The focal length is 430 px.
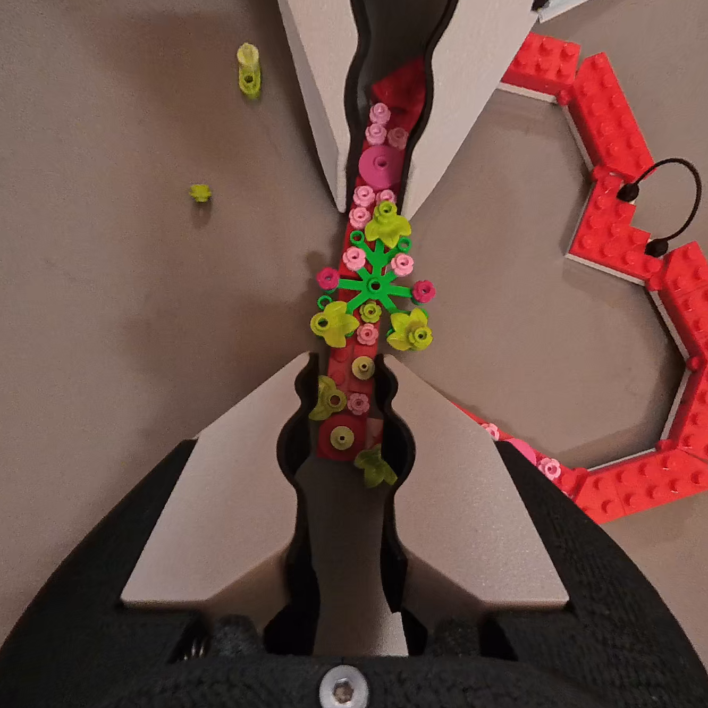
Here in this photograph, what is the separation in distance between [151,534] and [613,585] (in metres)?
0.075

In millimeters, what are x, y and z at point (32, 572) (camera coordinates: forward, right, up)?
(139, -111, -76)

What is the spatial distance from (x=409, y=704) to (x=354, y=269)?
0.402 feet

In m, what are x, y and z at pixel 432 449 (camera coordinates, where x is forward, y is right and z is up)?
(0.091, 0.017, -0.021)

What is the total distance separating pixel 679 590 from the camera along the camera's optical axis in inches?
5.82

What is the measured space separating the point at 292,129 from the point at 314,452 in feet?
0.398

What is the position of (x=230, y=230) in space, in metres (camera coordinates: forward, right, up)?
(0.163, -0.046, 0.044)

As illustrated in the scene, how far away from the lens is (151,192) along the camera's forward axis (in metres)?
0.164

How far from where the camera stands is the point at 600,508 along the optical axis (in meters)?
0.141

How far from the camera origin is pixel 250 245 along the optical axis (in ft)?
0.534

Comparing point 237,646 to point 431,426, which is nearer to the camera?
point 237,646

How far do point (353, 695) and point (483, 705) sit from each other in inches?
0.60

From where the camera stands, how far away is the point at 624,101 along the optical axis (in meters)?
0.165

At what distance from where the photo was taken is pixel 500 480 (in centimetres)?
8.3

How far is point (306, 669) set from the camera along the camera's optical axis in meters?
0.048

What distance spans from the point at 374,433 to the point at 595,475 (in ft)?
0.249

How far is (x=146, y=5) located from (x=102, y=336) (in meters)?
0.128

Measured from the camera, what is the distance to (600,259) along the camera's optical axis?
161 millimetres

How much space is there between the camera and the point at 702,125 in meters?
0.178
